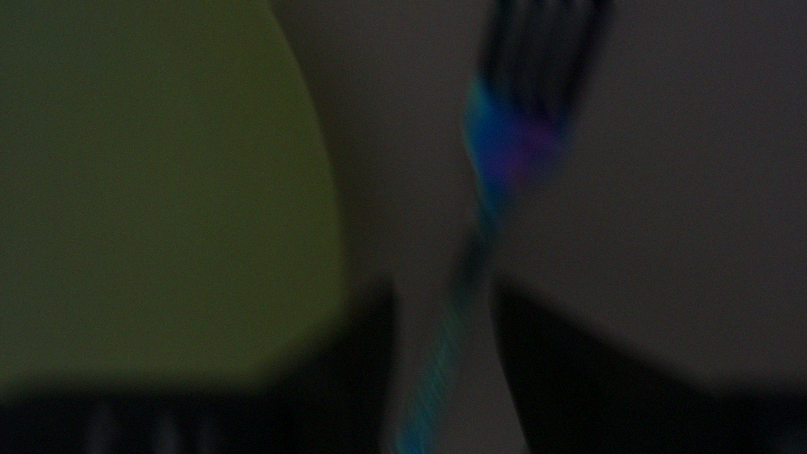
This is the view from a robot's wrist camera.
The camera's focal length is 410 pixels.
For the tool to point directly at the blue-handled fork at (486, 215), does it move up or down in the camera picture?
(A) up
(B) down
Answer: A
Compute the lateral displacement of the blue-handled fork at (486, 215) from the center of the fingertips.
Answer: right: 0.009 metres
